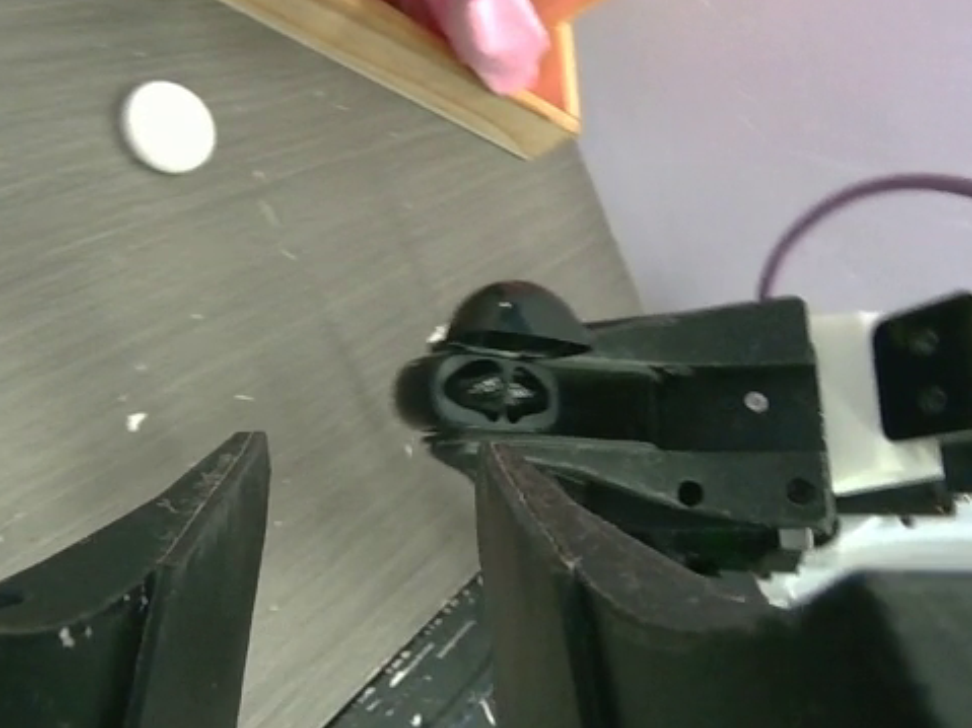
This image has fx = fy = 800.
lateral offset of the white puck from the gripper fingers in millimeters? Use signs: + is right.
-110
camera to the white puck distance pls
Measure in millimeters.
418
